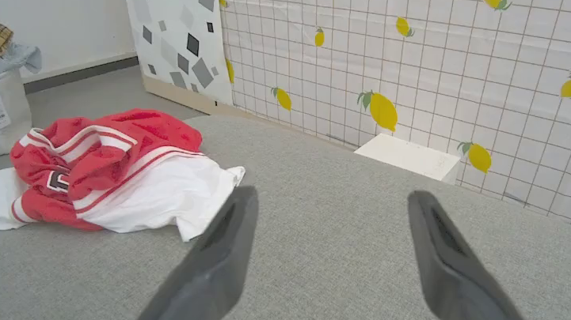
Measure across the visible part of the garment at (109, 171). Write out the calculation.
Physical span ≈ 20.7 cm
Opposite edges: (14, 166), (240, 179)
Span in the image = √((240 − 14)² + (179 − 166)²) = 226 px
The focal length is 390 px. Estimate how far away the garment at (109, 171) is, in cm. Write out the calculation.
Depth = focal length × physical span ÷ span in the image = 390 × 20.7 ÷ 226 = 35.7 cm
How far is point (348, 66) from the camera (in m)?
1.013
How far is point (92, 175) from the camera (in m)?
0.320
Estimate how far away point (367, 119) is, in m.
1.050
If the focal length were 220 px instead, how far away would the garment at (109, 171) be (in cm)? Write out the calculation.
Depth = focal length × physical span ÷ span in the image = 220 × 20.7 ÷ 226 = 20.2 cm
